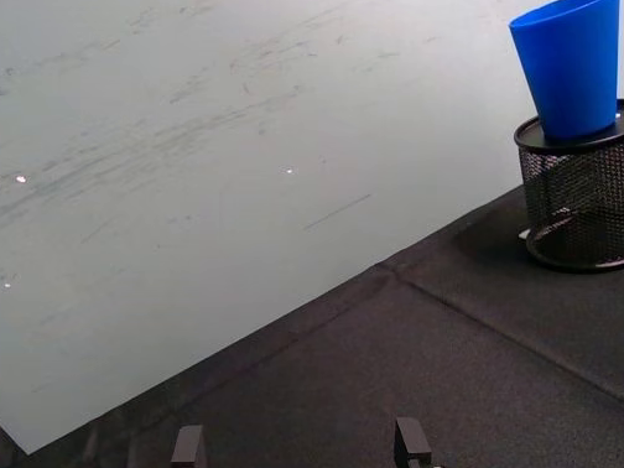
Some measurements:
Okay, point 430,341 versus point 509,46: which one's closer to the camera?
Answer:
Point 430,341.
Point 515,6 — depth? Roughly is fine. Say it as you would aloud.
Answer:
Seven hundred fifty-seven millimetres.
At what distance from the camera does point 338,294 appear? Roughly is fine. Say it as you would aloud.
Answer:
Four hundred fifty millimetres.
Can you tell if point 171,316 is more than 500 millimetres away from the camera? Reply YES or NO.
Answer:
YES.
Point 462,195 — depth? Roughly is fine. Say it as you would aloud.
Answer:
Eight hundred twenty-four millimetres.
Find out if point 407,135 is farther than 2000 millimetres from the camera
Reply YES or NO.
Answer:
NO.
